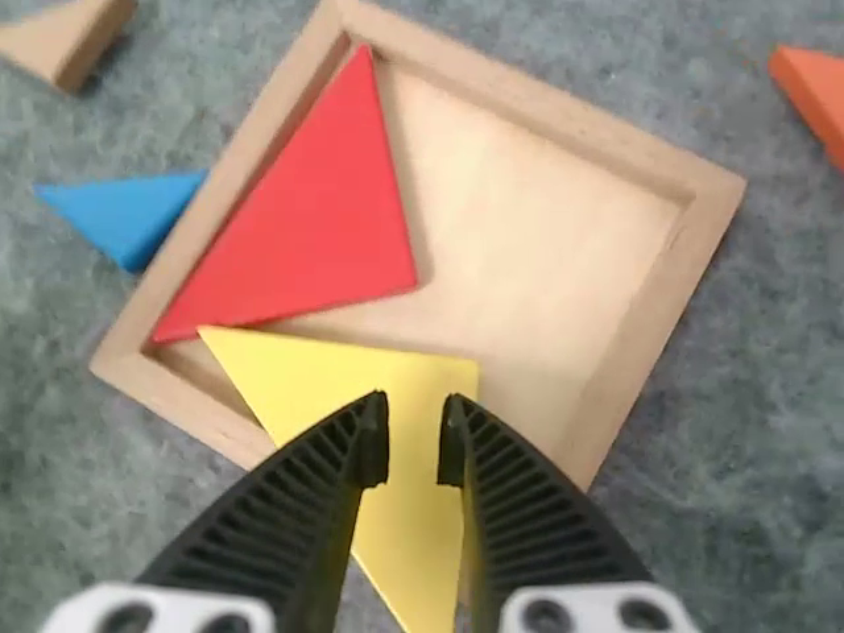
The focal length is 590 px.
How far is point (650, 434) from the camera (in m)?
0.15
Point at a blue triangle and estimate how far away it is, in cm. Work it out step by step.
Pixel: (125, 212)
Edges: (120, 179), (129, 271)
Apparent span = sqrt((129 - 120)**2 + (271 - 179)**2) = 92 px
Physical span ~ 2.5 cm
Distance = focal length * physical span / apparent span = 590 * 2.5 / 92 = 16.0 cm
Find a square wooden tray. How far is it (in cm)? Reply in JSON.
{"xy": [656, 310], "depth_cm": 14.5}
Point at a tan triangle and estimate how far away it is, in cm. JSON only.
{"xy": [60, 32], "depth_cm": 16.4}
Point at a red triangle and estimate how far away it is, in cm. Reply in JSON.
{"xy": [310, 224], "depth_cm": 15.1}
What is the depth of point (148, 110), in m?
0.17
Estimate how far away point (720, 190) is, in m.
0.15
